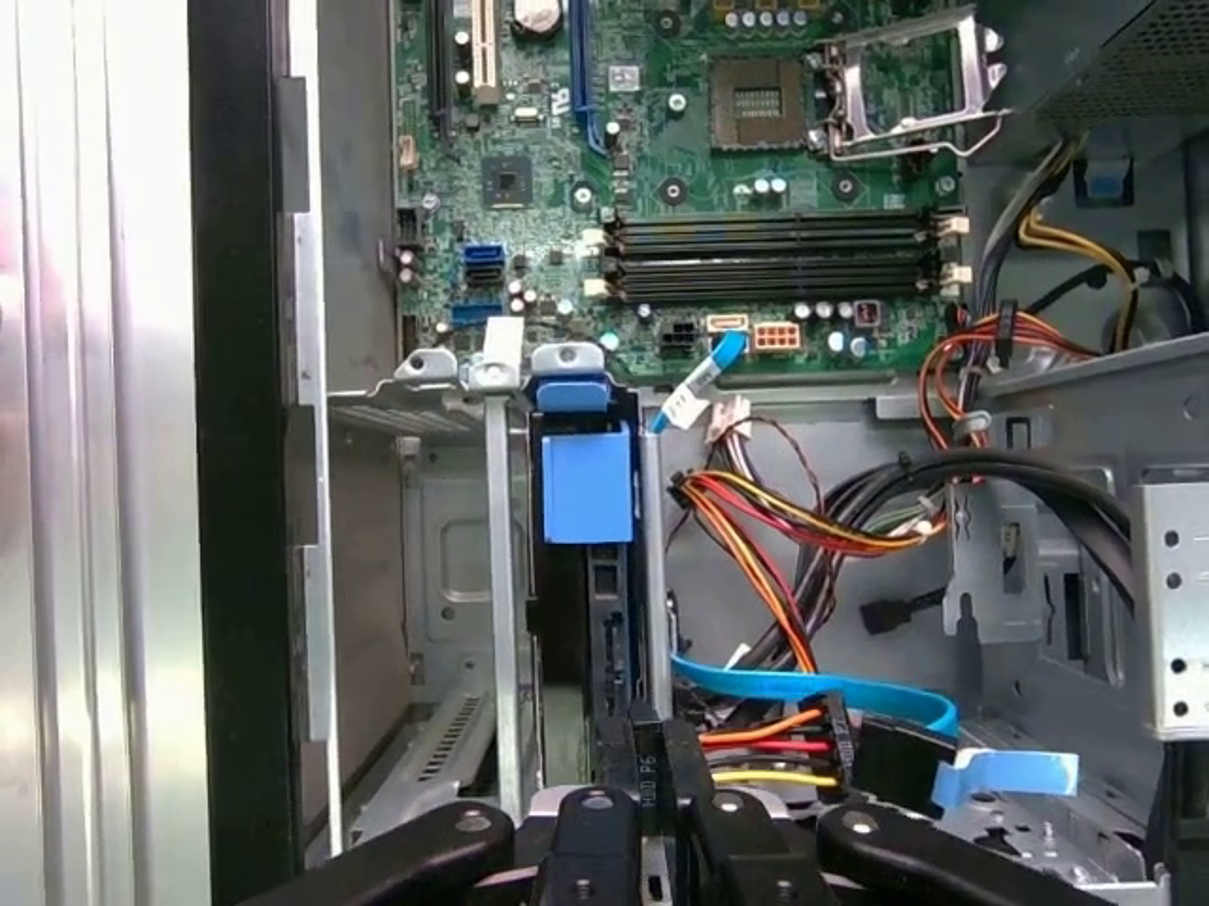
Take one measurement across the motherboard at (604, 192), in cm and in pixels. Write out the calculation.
Physical size ≈ 25.1 cm
Opposite edges: (397, 192), (960, 192)
Apparent size = 960 − 397 = 563 px
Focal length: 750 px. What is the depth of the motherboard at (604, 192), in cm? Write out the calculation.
Distance from the camera = focal length × physical size ÷ apparent size = 750 × 25.1 ÷ 563 = 33.4 cm
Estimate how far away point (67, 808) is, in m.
0.342
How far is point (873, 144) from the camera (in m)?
0.329
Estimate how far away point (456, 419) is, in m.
0.272
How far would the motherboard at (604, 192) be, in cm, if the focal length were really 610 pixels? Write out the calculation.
Distance from the camera = focal length × physical size ÷ apparent size = 610 × 25.1 ÷ 563 = 27.2 cm
